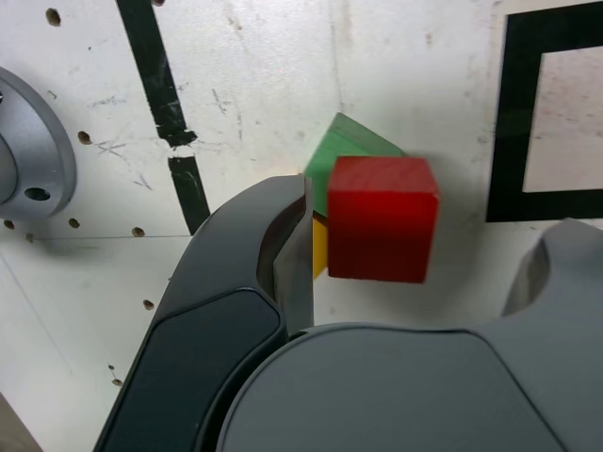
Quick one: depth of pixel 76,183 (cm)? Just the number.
24.4

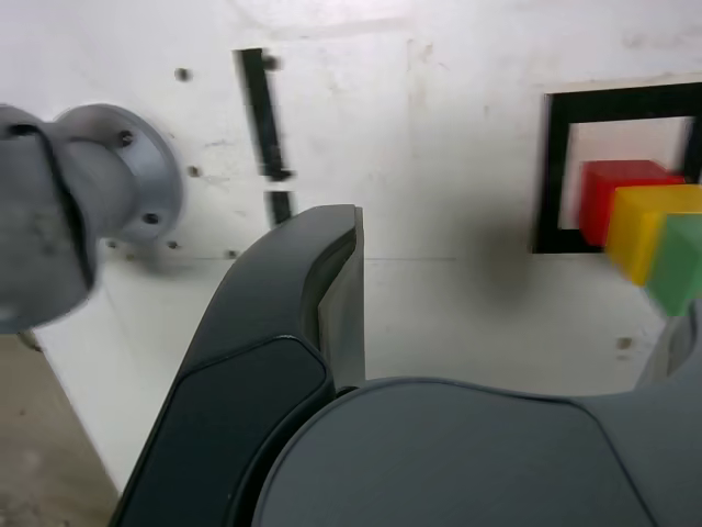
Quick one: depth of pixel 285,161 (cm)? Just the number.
29.5

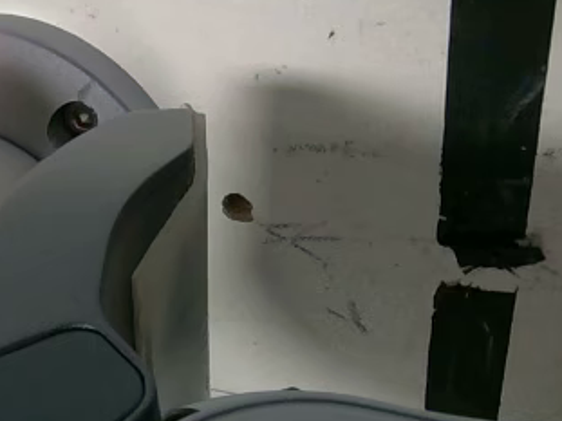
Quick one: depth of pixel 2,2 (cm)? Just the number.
16.8

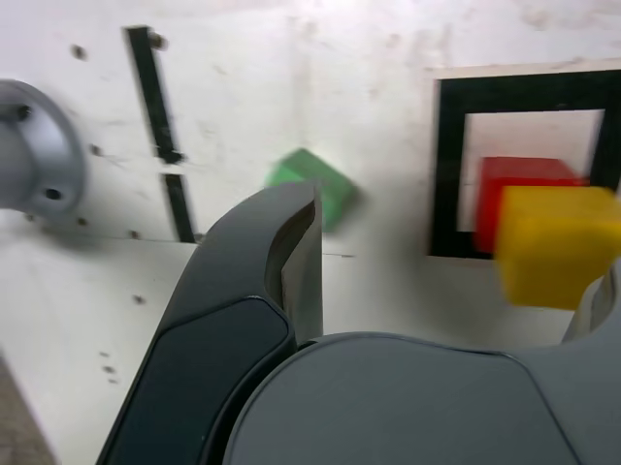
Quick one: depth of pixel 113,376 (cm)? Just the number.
38.8

